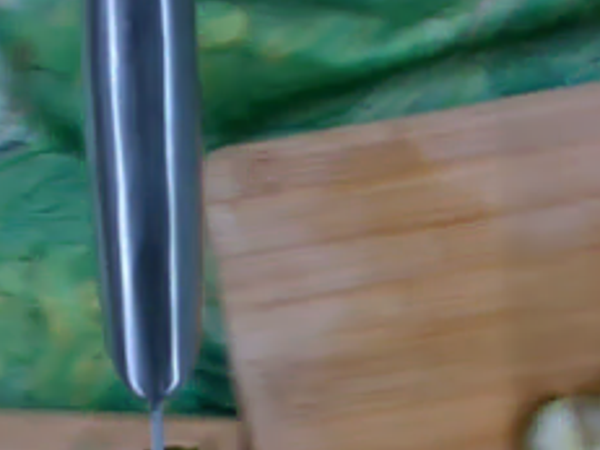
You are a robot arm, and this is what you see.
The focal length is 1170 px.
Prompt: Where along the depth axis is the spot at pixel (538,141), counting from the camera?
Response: 426 millimeters.

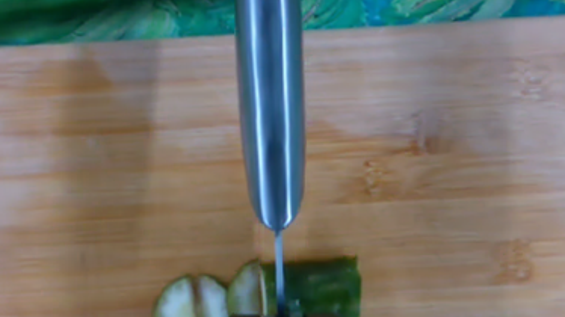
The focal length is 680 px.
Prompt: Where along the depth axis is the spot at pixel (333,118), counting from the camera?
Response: 303 millimeters.

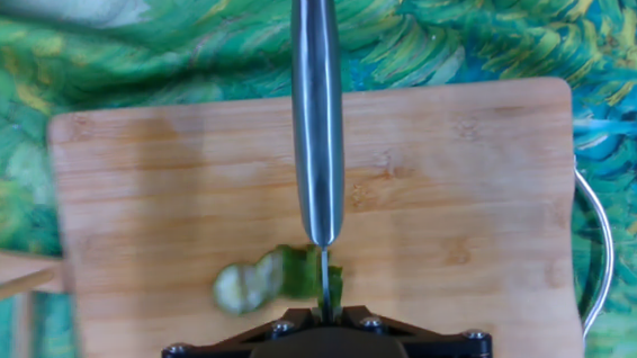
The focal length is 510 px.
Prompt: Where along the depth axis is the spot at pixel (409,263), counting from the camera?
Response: 331 millimeters.

